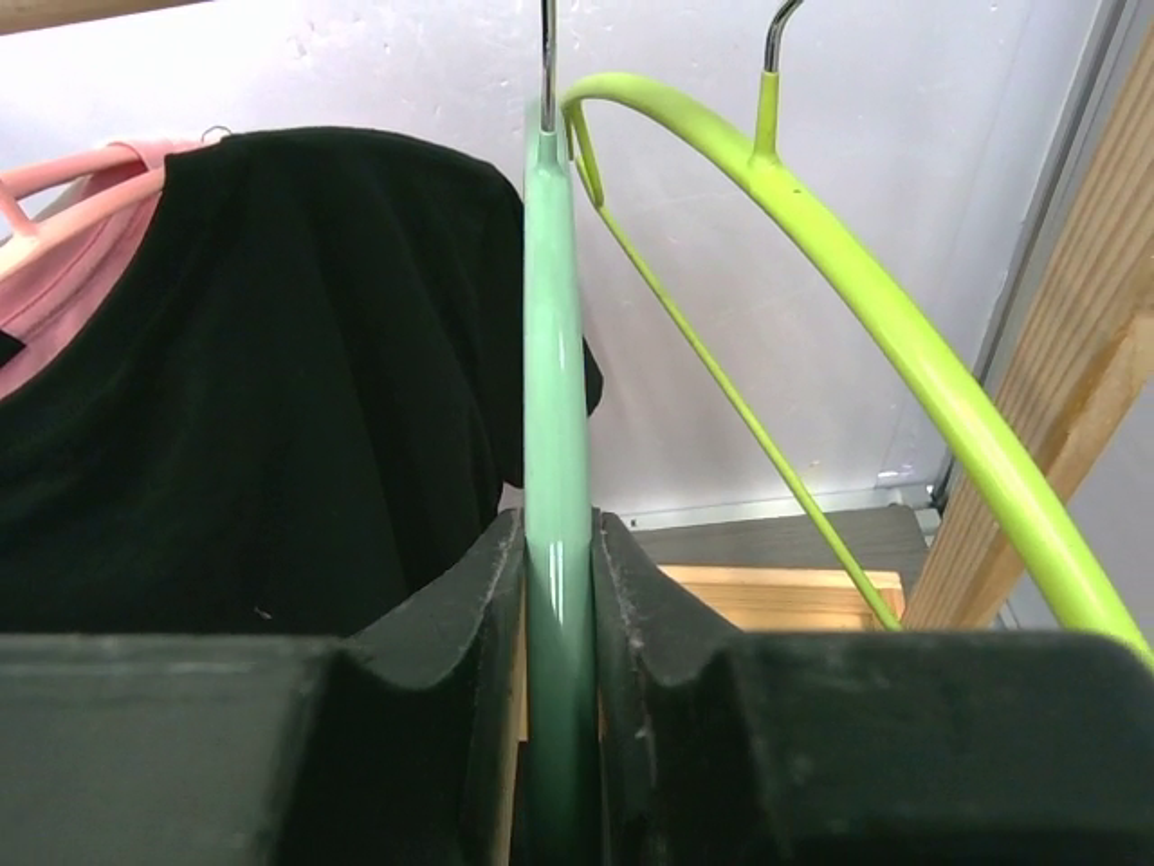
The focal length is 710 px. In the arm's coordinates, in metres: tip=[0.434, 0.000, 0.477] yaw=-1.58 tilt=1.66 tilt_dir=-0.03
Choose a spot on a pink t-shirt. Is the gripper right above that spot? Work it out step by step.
Pink t-shirt: at (49, 296)
Where the gripper would land: (557, 525)
Error right in the image ≈ -0.199 m
Error up in the image ≈ 0.137 m
Image right, in the arm's axes = (cos(yaw), sin(yaw)) = (cos(-1.58), sin(-1.58)) = (-0.009, -1.000)
Image up, in the arm's axes = (-sin(yaw), cos(yaw)) = (1.000, -0.009)
Move = error right * image right + error up * image up = -0.199 * (-0.009, -1.000) + 0.137 * (1.000, -0.009) = (0.139, 0.198) m
Target = tip + move = (0.434, 0.000) + (0.139, 0.198) = (0.573, 0.198) m
Length of the move = sqrt(0.139^2 + 0.198^2) = 0.242 m
Lined up (within 0.02 m)? 0.242 >= 0.02, so no
